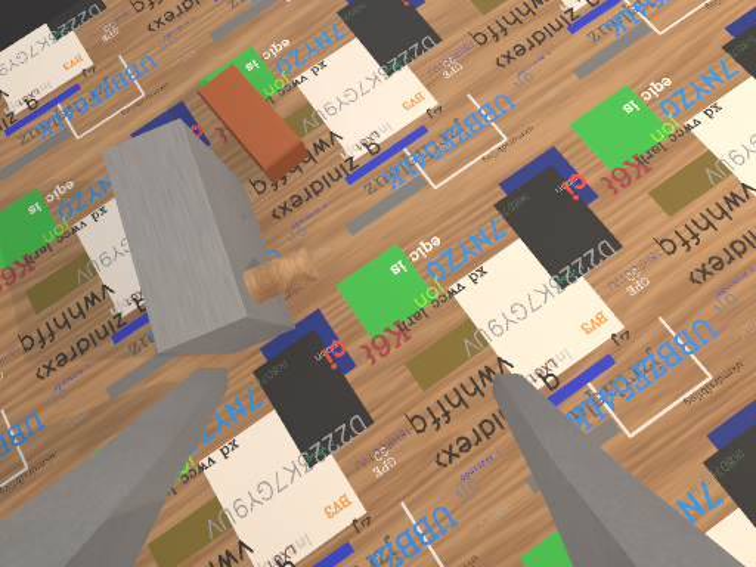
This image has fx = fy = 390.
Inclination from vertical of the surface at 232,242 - 0°
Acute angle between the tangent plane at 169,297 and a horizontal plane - 0°
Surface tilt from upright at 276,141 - 90°
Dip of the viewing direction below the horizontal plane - 79°
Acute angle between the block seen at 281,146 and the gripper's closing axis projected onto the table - 49°
